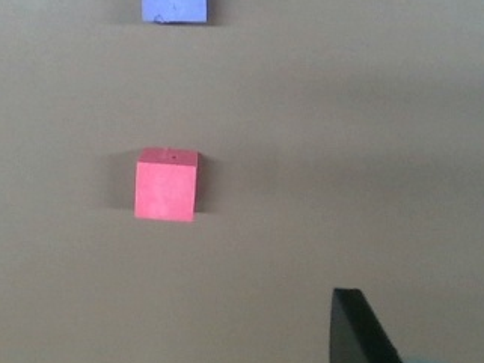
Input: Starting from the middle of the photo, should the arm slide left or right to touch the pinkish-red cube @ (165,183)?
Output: left
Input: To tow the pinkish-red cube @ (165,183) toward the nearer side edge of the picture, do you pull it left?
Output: yes
